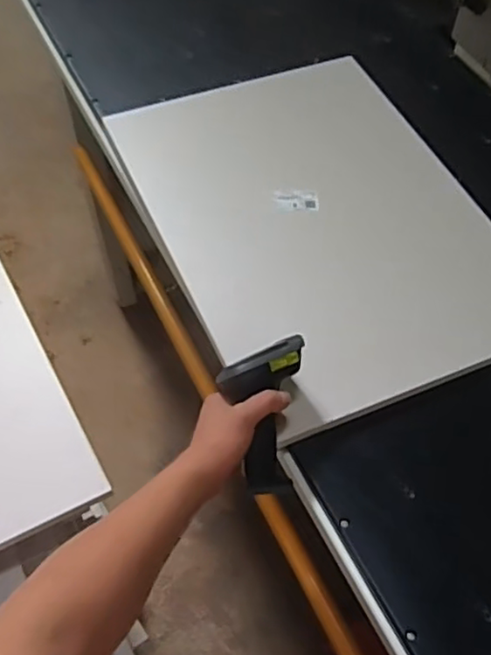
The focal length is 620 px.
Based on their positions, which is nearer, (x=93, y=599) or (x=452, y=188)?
(x=93, y=599)

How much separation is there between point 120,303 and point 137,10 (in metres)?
0.961

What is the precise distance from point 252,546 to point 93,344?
2.670 ft

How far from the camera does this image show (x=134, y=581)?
47.3 centimetres

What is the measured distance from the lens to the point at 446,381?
0.705 meters

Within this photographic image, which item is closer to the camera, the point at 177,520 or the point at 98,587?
the point at 98,587

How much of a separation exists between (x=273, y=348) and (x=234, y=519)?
3.369 feet

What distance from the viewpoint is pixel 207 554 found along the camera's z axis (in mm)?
1512

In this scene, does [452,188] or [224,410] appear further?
[452,188]

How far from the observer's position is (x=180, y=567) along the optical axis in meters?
1.509

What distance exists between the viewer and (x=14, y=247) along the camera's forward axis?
2.071 meters

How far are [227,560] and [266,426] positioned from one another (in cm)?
100.4

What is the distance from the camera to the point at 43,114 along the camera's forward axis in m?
2.679

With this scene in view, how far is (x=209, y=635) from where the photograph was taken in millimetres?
1418

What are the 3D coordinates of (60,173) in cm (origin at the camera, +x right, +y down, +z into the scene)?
(-65.8, -52.7, 235.3)

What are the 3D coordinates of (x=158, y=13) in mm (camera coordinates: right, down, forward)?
(-151, -541, 1200)

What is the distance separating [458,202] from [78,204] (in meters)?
1.622

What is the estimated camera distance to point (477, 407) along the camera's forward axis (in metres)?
0.696

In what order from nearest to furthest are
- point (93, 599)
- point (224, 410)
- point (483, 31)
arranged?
point (93, 599)
point (224, 410)
point (483, 31)

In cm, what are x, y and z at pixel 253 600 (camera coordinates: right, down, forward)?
(2.1, 68.4, 146.6)

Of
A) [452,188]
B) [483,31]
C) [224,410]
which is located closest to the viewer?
[224,410]

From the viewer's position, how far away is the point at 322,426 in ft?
2.217

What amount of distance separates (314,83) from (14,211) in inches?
56.97
